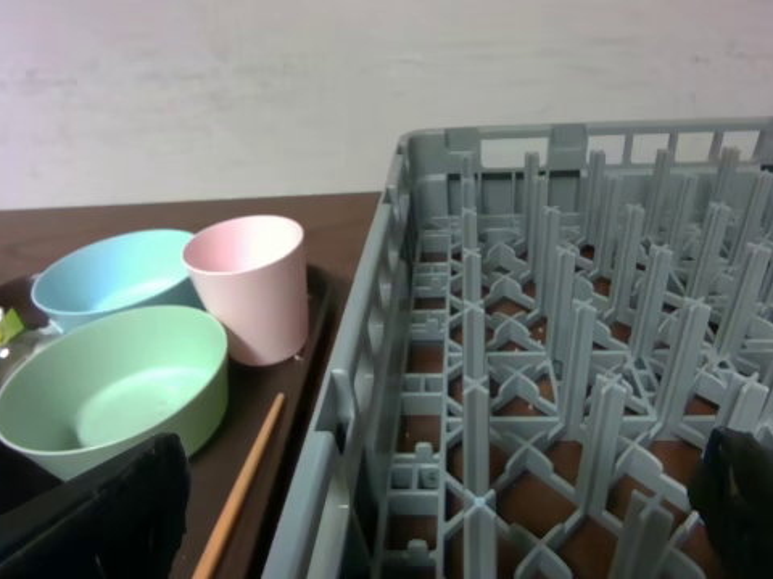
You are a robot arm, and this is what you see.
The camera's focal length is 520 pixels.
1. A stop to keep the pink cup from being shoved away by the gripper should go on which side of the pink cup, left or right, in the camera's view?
Left.
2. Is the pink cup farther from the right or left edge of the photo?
Right.
